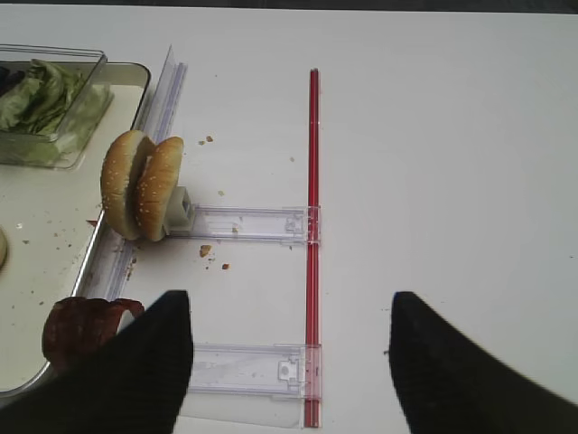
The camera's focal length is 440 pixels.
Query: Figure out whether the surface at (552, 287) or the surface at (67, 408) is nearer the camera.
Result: the surface at (67, 408)
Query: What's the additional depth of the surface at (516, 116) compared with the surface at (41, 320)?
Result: 153 mm
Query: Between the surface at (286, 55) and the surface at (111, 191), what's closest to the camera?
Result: the surface at (111, 191)
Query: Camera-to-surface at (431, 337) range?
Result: 90 mm
